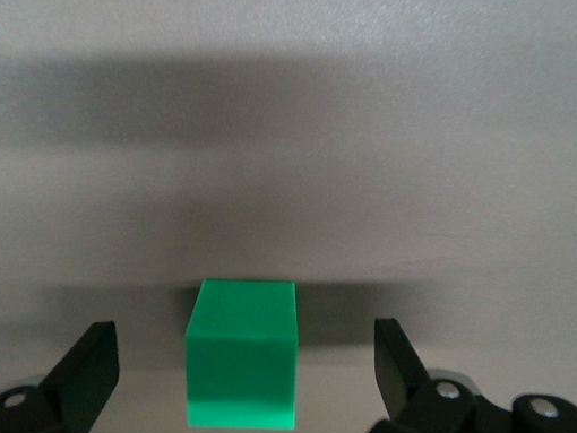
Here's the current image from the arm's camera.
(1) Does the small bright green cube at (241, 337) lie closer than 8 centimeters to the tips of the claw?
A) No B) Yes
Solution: B)
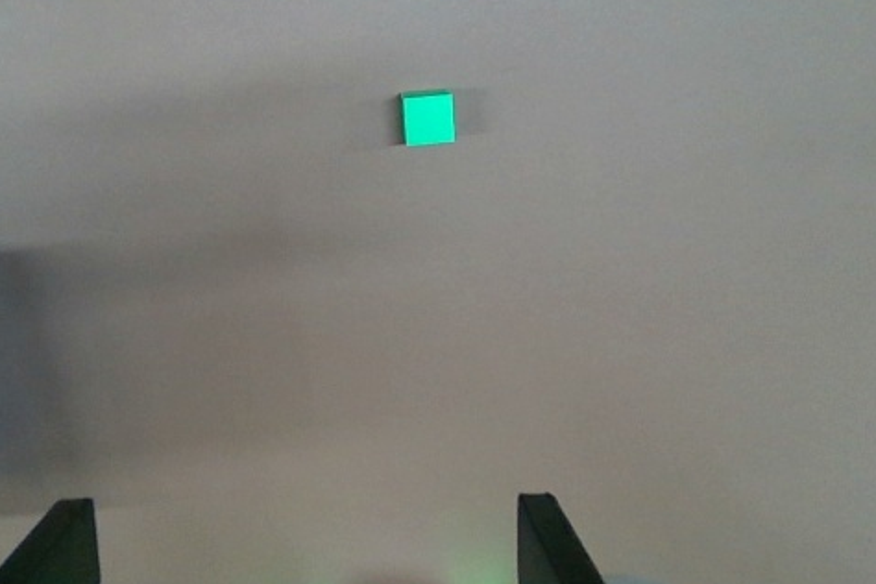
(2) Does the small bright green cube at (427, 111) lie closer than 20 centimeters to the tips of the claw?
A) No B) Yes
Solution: A)
